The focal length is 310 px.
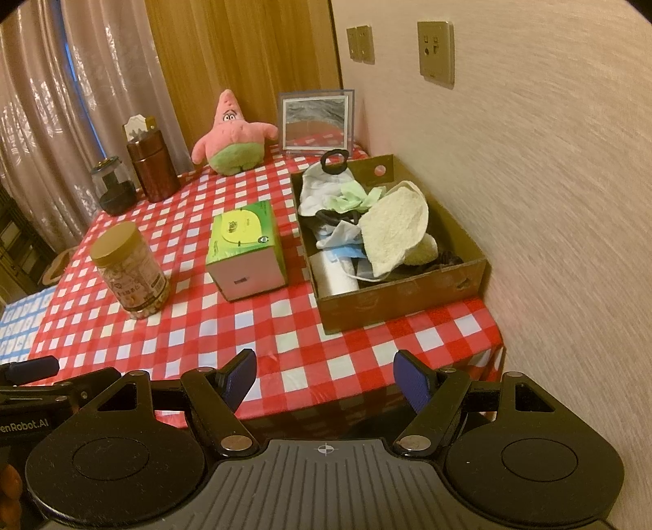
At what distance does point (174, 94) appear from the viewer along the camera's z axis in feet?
2.254

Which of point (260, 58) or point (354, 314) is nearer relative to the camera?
point (354, 314)

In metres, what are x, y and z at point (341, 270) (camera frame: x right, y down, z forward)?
(0.022, -0.014, 0.398)

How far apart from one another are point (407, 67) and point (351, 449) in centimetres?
51.0

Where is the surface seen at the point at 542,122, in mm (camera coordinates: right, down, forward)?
(185, -135, 184)

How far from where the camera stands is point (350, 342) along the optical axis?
356mm

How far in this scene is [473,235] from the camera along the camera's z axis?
36.7cm

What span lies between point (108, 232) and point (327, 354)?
40.1 centimetres

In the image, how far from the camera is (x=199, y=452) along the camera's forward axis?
0.056 meters

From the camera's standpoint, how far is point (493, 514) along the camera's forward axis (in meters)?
0.037

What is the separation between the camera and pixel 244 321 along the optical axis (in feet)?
1.332

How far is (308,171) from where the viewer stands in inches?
21.52

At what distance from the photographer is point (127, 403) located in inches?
3.03

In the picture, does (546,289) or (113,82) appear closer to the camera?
(546,289)

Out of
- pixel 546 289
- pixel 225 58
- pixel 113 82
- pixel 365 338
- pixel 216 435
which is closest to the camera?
pixel 216 435

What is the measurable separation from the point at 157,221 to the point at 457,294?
0.686 m

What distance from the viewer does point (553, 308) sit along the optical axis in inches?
9.06

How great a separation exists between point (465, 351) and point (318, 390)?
0.566ft

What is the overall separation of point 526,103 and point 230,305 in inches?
17.45

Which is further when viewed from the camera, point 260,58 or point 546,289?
point 260,58

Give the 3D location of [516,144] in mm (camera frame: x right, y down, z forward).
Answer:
(186, -133, 232)

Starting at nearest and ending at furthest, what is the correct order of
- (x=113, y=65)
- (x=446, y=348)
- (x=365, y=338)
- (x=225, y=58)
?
(x=446, y=348) < (x=365, y=338) < (x=225, y=58) < (x=113, y=65)

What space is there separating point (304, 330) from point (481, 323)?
22.2 cm
